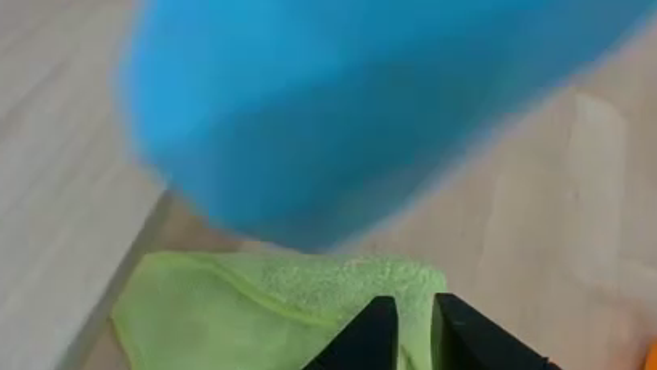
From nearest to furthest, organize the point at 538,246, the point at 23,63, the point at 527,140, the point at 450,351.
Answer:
the point at 450,351 < the point at 23,63 < the point at 538,246 < the point at 527,140

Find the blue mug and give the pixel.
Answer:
(379, 63)

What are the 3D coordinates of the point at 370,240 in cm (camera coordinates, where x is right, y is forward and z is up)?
(2.6, 31.8, -3.4)

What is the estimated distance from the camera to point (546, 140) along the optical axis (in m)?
0.376

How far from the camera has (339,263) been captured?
28.8 centimetres

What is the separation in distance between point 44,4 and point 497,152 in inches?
11.13

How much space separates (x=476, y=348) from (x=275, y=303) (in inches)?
8.50

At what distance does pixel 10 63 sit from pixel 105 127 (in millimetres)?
36

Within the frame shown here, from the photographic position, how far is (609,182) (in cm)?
36.7

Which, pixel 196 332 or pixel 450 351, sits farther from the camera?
pixel 196 332

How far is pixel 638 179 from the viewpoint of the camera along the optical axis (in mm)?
372

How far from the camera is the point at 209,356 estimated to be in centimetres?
25.9

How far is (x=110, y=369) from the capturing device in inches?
10.04

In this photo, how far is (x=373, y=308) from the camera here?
0.310 feet

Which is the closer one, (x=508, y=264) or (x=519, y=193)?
(x=508, y=264)

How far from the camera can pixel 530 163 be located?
1.195 ft

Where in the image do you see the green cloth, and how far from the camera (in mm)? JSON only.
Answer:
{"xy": [265, 341], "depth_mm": 268}

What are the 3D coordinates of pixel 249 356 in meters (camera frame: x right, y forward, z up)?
(-0.039, 0.259, -0.086)
